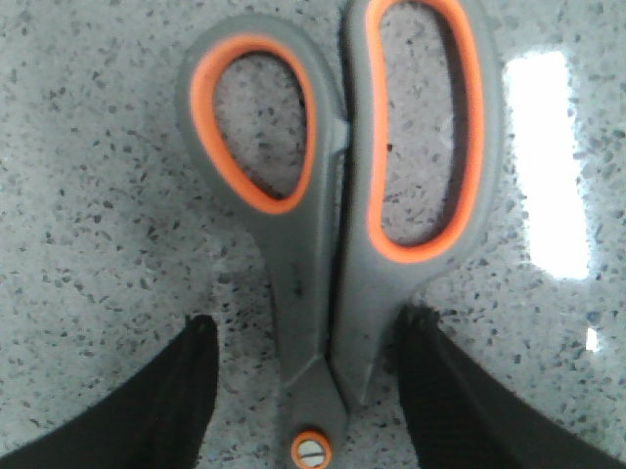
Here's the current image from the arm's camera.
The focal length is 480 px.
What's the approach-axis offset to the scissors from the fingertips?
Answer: 0.3 in
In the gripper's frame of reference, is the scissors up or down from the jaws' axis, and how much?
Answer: 0.3 in up
